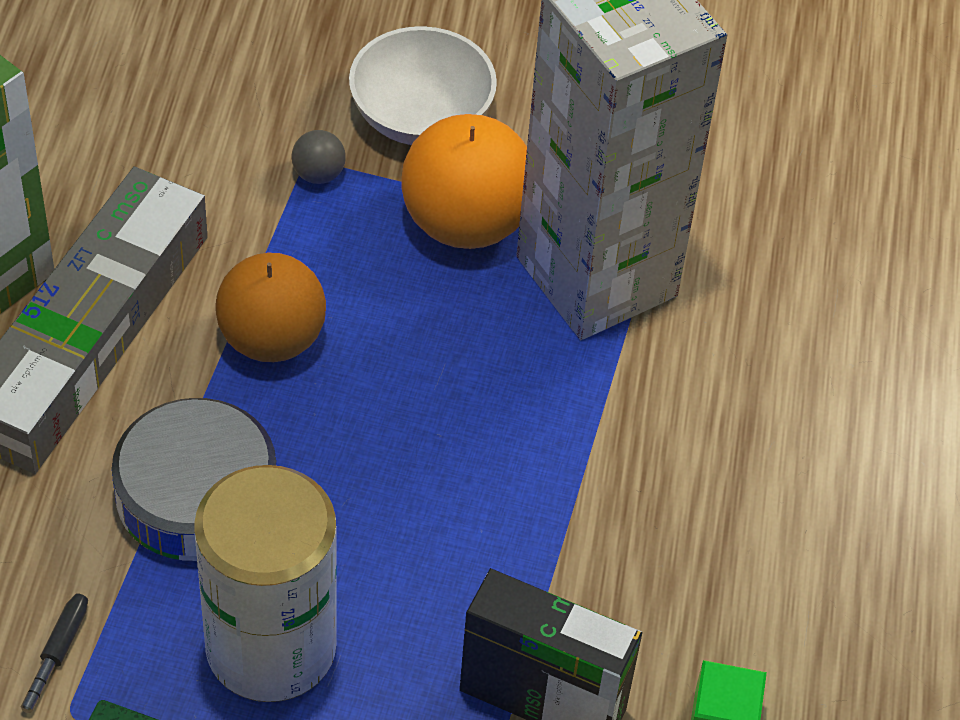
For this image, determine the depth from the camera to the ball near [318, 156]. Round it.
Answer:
Roughly 1.3 metres.
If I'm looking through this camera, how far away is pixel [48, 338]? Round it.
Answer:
Depth: 1.3 metres.
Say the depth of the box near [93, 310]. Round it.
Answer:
1.3 metres or so.
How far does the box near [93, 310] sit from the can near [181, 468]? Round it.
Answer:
Around 0.1 metres.
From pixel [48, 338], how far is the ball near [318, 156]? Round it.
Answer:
0.2 metres
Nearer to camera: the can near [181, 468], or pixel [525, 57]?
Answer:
That's the can near [181, 468].
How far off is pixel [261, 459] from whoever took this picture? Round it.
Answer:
Maybe 1.2 metres.
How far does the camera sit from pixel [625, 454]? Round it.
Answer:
Estimated at 1.3 metres.
